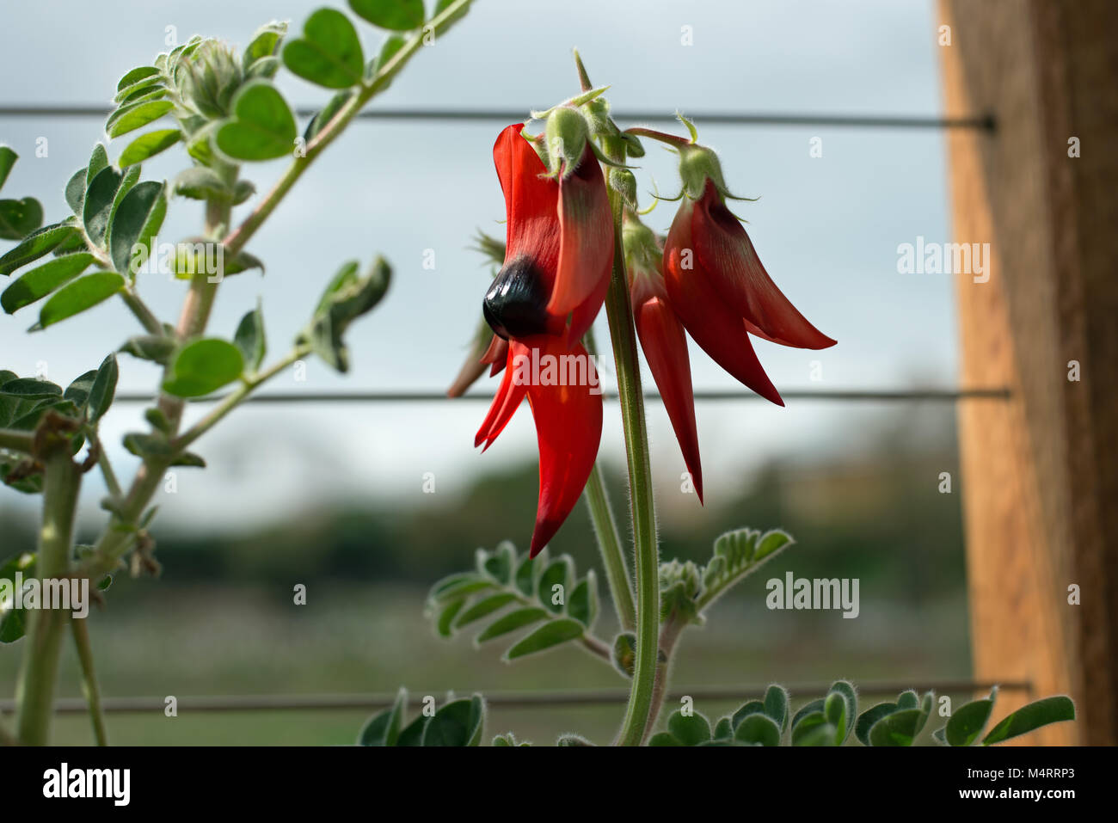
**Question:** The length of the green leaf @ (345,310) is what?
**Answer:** 2.1 cm.

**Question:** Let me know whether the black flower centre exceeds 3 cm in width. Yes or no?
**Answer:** No.

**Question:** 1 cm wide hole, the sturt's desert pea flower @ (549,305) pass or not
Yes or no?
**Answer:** No.

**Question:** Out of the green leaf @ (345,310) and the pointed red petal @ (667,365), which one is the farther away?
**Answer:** The pointed red petal.

